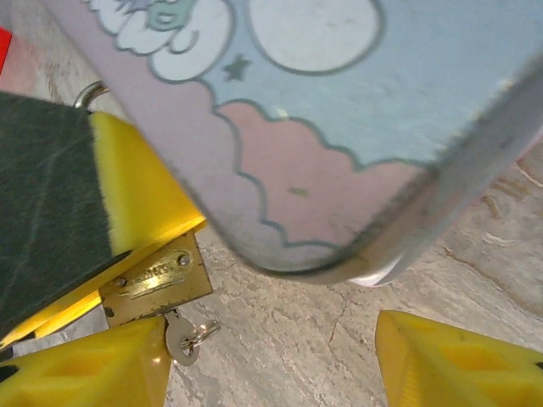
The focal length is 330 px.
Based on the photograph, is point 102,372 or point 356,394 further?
point 356,394

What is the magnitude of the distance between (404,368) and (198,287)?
0.193 ft

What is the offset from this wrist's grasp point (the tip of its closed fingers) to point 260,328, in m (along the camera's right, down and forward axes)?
(-0.006, 0.019, 0.050)

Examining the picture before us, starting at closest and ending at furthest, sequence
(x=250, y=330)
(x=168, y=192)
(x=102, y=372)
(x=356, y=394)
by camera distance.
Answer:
1. (x=102, y=372)
2. (x=168, y=192)
3. (x=356, y=394)
4. (x=250, y=330)

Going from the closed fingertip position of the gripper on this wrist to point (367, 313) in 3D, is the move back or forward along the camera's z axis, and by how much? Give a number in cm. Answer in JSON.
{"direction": "forward", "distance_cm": 2.9}

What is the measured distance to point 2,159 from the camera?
6.8 cm

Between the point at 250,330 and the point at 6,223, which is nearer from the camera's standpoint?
the point at 6,223

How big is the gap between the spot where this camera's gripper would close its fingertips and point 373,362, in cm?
4.8

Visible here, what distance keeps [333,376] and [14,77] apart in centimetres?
40.0

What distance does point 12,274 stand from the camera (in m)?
0.063

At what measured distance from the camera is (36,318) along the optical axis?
7.1cm

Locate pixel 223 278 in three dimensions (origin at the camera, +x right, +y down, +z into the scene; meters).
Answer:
(-0.023, 0.035, 0.158)

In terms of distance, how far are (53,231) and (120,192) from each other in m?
0.015

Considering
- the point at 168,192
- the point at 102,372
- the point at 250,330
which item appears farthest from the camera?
the point at 250,330

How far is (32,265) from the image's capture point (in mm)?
64

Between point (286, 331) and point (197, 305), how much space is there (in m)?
0.050

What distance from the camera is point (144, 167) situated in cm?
8.1

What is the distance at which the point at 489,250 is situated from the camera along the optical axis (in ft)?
0.351

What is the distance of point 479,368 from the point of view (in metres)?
0.071

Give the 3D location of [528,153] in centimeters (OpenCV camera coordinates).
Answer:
(8.3, -1.7, 10.7)

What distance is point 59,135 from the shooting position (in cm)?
7.3

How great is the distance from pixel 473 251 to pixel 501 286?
13mm

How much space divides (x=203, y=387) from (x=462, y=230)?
0.129m

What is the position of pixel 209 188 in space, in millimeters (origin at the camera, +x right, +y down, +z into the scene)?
(-11, -3, 60)

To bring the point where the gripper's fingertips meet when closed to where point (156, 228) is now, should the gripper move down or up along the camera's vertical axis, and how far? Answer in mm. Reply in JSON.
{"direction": "up", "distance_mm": 30}

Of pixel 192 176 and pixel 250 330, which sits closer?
pixel 192 176

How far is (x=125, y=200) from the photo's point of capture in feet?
0.243
